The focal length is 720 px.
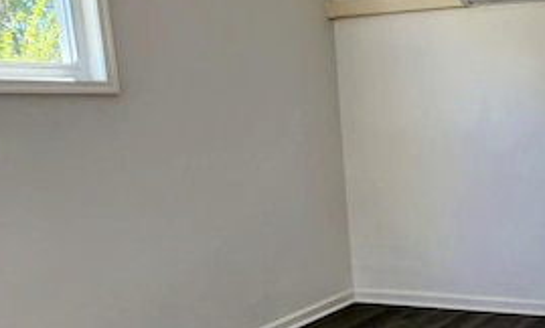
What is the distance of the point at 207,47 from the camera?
3.79 m

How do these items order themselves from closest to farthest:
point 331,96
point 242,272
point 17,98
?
point 17,98
point 242,272
point 331,96

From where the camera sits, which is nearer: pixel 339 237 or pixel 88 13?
pixel 88 13

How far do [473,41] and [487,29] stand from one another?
0.11m

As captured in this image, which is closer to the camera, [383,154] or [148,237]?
[148,237]

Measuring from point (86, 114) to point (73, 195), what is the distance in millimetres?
347

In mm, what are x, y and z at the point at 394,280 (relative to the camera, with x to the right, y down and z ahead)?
(812, 777, 4721)

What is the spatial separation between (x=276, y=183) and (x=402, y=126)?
928mm

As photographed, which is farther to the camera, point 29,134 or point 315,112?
point 315,112

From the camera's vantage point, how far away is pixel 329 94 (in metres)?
4.66

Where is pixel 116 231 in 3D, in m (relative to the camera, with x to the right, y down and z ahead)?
(-0.68, 0.31, 3.34)

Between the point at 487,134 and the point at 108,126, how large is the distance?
2.19 meters

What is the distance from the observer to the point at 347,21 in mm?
4647

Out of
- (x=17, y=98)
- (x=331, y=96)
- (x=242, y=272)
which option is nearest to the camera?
(x=17, y=98)

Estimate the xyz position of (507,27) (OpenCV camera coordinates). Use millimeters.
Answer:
(1357, -792, 4103)

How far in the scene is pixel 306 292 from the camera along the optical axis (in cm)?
445

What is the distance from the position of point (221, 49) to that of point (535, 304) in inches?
92.9

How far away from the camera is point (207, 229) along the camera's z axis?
3.77m

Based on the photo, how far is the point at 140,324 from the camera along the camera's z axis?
135 inches

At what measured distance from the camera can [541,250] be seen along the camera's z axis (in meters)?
4.13

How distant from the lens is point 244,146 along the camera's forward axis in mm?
3999

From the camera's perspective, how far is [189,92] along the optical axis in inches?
145

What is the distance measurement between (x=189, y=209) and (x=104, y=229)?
51 cm
